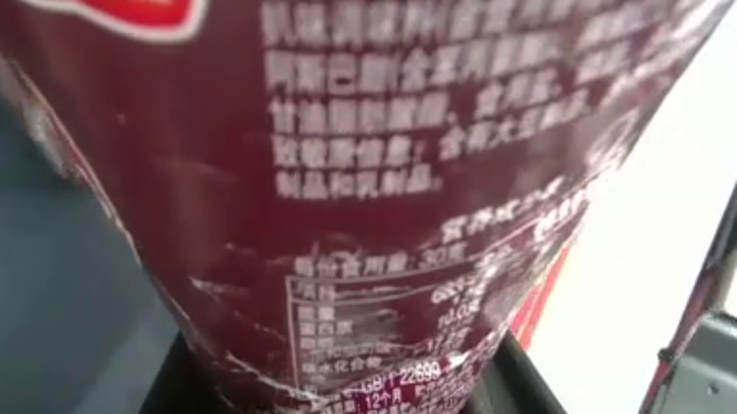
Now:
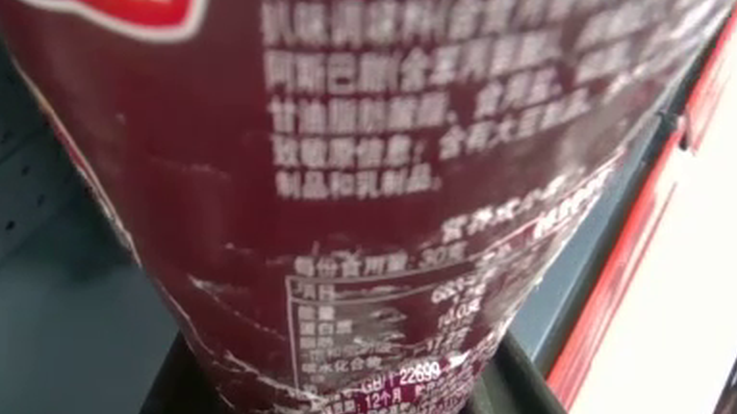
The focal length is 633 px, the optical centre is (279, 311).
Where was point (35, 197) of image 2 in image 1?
out of view
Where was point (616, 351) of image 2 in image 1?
[586, 243]
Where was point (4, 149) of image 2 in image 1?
out of view
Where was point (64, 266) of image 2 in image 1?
out of view
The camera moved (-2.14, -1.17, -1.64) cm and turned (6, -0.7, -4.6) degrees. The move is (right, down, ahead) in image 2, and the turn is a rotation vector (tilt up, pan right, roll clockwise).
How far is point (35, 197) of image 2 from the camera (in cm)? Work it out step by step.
In image 1: out of view, so can't triangulate
Depth by eye: about 37.3 cm
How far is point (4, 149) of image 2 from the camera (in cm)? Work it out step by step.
In image 1: out of view, so can't triangulate
Depth by eye: about 34.2 cm
